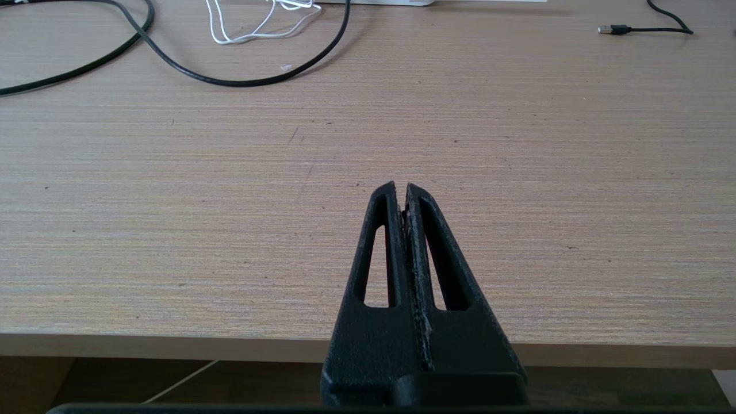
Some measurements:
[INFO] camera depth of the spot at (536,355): 21.6cm
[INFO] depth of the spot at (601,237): 25.4cm
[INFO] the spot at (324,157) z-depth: 28.9cm
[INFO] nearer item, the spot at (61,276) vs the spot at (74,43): the spot at (61,276)
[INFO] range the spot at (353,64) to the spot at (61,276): 28.5cm
